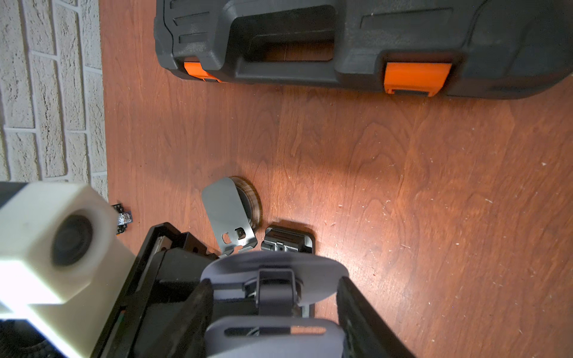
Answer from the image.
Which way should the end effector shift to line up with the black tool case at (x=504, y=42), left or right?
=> right
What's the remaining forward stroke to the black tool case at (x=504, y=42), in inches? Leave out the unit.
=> 2.3
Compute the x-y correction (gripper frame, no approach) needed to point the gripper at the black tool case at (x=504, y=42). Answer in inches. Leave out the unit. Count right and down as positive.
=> 4.5, -3.9
